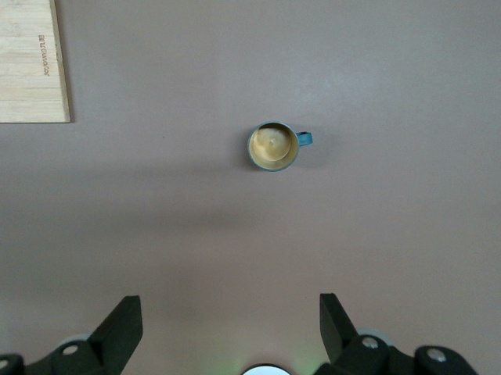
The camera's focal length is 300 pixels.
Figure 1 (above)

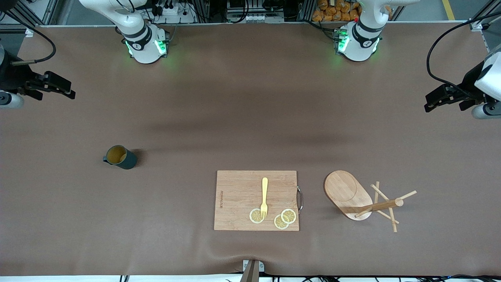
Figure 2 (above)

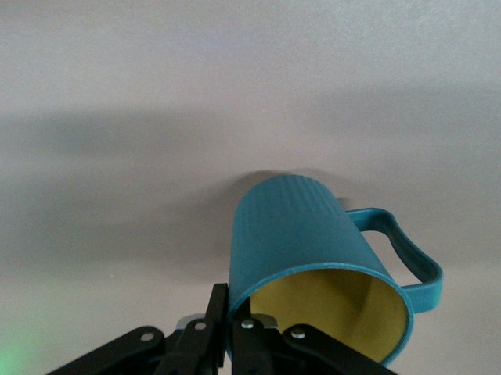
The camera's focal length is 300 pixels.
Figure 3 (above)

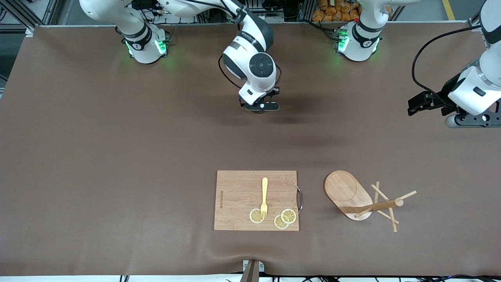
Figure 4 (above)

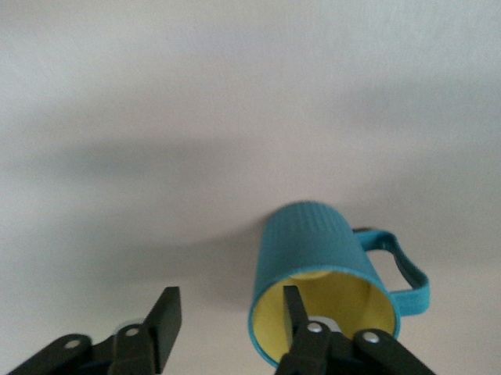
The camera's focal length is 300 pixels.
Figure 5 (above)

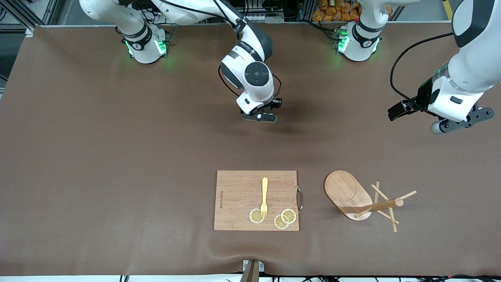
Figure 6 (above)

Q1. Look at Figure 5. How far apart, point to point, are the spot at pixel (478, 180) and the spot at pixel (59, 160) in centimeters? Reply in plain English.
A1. Straight-line distance, the spot at pixel (478, 180) to the spot at pixel (59, 160): 34.6 cm.

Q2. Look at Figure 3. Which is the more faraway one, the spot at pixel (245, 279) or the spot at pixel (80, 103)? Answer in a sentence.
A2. Of the spot at pixel (245, 279) and the spot at pixel (80, 103), the more distant from the viewpoint is the spot at pixel (80, 103).

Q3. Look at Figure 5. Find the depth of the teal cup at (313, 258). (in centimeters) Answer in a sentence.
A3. The distance between the lens and the teal cup at (313, 258) is 17.4 cm.

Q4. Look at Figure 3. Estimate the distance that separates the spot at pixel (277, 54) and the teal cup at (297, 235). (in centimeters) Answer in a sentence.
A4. From the spot at pixel (277, 54) to the teal cup at (297, 235) it is 13.3 cm.

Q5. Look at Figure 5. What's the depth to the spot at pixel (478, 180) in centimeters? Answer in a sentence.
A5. In camera coordinates, the spot at pixel (478, 180) has a depth of 23.9 cm.

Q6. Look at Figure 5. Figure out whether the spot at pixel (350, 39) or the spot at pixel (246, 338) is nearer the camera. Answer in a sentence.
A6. Of the spot at pixel (246, 338) and the spot at pixel (350, 39), the one in front from the camera's view is the spot at pixel (350, 39).

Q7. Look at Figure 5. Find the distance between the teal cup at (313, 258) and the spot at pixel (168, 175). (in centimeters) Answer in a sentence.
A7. Between the teal cup at (313, 258) and the spot at pixel (168, 175), the distance is 14.3 cm.

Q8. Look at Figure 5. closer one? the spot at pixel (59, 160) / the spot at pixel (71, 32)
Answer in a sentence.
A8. Looking at the spot at pixel (59, 160) and the spot at pixel (71, 32), the camera sits closer to the spot at pixel (71, 32).

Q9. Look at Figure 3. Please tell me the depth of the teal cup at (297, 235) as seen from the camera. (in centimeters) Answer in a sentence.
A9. The photo places the teal cup at (297, 235) at a depth of 13.8 cm.

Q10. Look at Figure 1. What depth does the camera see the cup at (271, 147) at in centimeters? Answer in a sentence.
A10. The cup at (271, 147) appears at a camera distance of 58.2 cm.

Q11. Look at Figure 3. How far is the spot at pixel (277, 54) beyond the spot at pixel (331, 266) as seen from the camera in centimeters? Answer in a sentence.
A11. The spot at pixel (277, 54) sits deeper in the scene than the spot at pixel (331, 266), by 8.8 cm.

